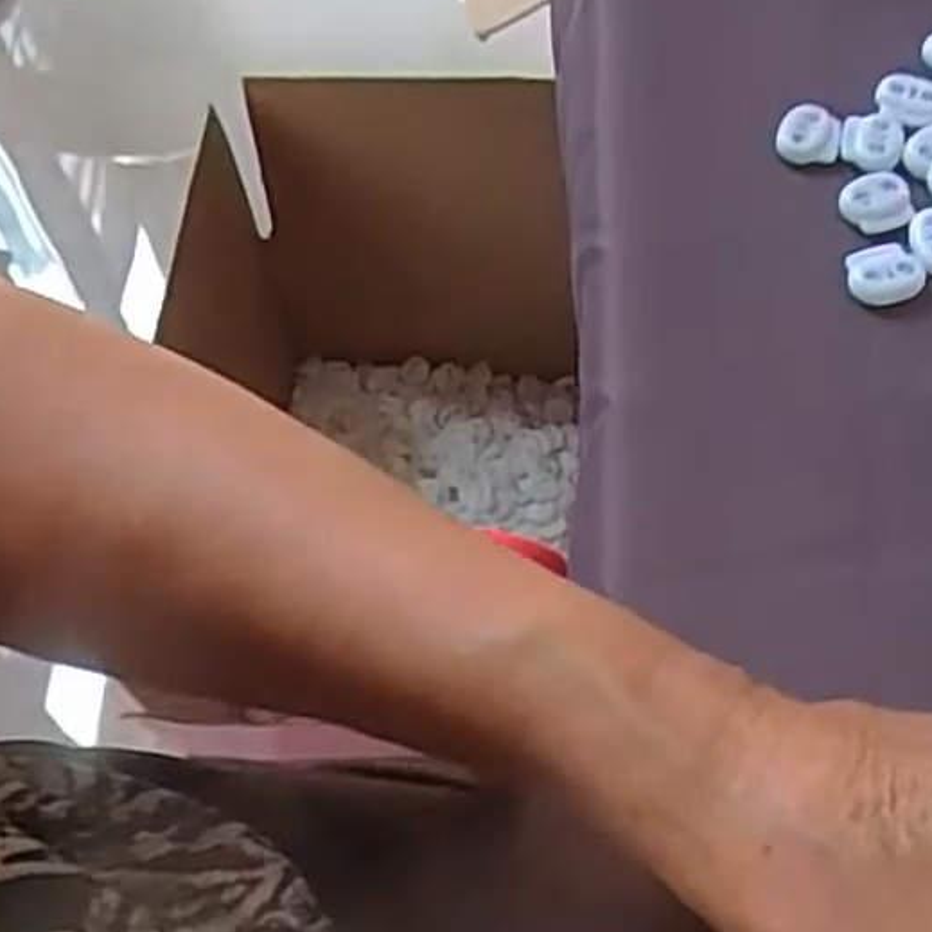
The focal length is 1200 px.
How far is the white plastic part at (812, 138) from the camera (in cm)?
37.5
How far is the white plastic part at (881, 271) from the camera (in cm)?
34.8
